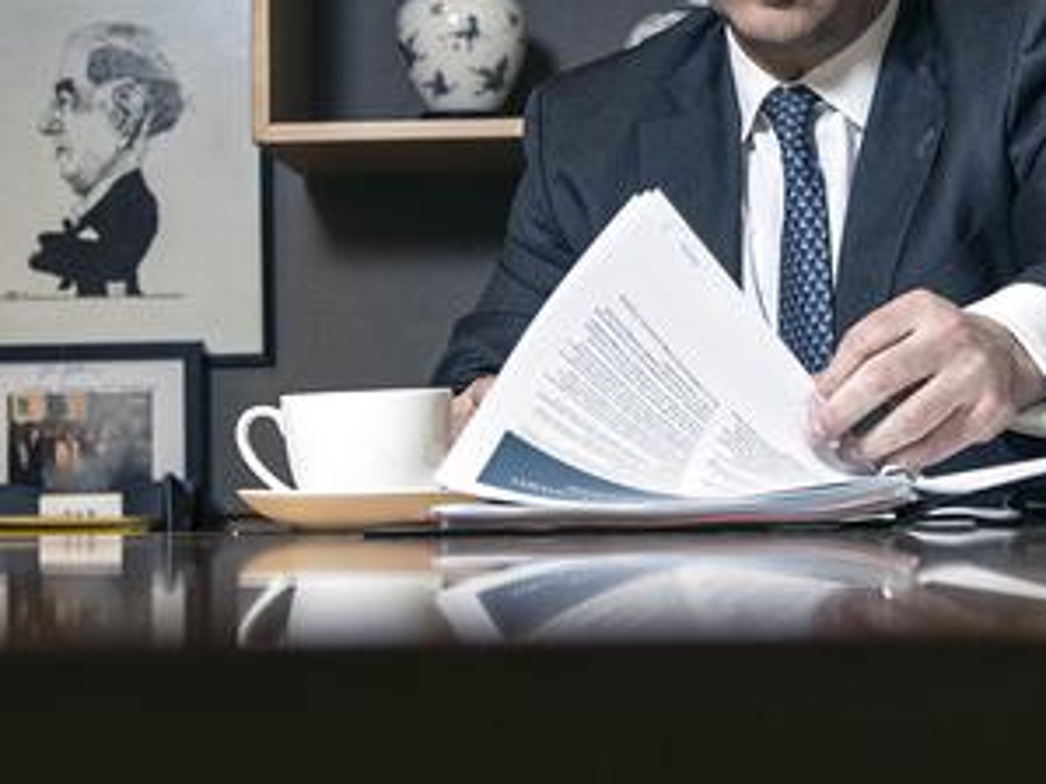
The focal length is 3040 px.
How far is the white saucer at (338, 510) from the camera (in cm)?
137.8
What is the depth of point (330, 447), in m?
1.517
